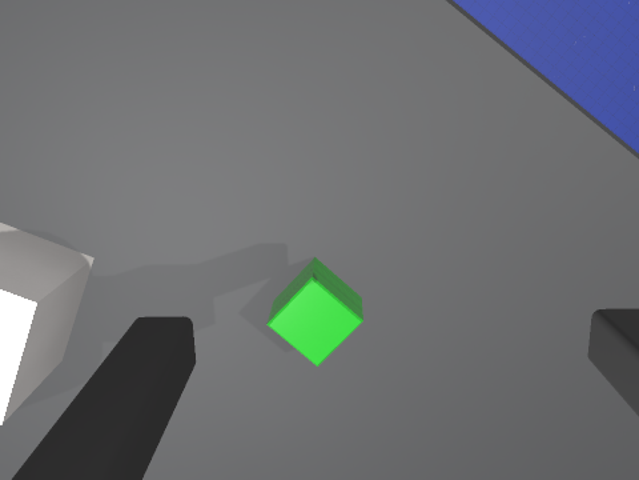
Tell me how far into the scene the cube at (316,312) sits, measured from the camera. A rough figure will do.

0.24 m.

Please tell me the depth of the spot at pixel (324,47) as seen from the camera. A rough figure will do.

0.24 m.

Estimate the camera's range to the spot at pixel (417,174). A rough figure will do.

0.25 m.

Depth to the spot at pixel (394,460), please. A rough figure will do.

0.29 m.

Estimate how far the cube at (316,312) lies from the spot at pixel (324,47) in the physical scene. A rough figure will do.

0.10 m.

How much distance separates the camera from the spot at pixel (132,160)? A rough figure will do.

0.26 m.

